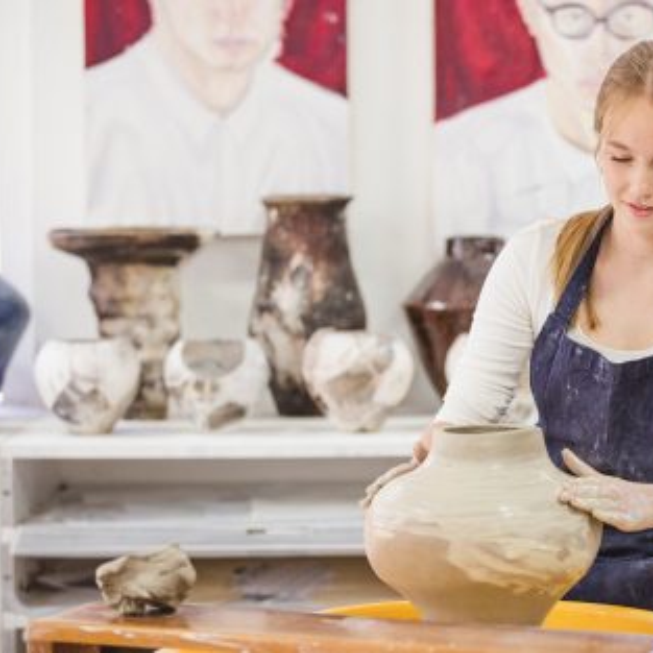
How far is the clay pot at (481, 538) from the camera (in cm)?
178.5
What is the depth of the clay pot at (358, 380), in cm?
326.4
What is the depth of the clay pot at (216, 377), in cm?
328.4
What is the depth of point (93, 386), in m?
3.256
